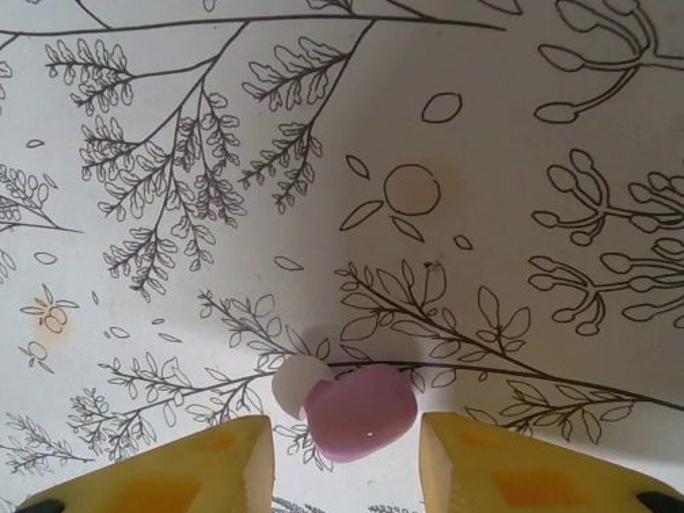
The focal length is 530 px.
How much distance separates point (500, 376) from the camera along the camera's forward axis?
3.69 inches

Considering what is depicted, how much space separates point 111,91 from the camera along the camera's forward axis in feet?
0.311

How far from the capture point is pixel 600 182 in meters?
0.075

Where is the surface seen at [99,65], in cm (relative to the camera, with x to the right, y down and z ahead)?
(-4.4, -3.4, 9.3)

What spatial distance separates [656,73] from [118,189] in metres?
0.093

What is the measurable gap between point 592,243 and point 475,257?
17 mm

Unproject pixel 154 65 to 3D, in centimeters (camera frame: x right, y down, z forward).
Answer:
(-3.2, -3.3, 9.0)

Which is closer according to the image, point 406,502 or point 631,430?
point 631,430

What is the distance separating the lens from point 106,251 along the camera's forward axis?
0.369 feet

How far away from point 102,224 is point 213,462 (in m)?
0.059

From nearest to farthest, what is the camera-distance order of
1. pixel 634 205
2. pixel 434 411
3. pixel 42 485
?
pixel 634 205
pixel 434 411
pixel 42 485

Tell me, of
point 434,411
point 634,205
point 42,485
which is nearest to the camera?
point 634,205

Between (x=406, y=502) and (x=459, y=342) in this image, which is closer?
(x=459, y=342)

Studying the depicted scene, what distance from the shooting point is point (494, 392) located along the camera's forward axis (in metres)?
0.096

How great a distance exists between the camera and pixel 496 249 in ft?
0.275

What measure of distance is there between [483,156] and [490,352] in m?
0.035

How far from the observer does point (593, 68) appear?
0.225 feet

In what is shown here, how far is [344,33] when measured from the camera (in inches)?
3.03

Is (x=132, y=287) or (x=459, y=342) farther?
(x=132, y=287)

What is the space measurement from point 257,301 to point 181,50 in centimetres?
4.8

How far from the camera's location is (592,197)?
0.076 m

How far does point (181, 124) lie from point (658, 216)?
0.078 metres

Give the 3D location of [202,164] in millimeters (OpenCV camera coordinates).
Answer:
(-25, -17, 95)
